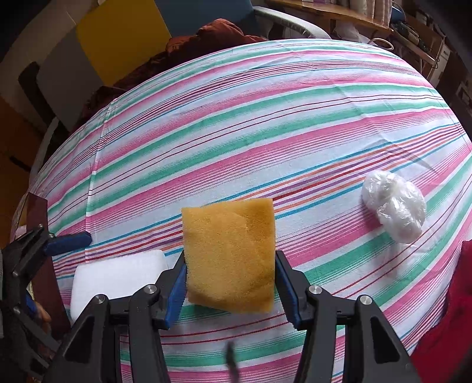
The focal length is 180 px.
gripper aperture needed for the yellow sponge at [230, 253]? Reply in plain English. The real width of the yellow sponge at [230, 253] is roughly 5.1 cm.
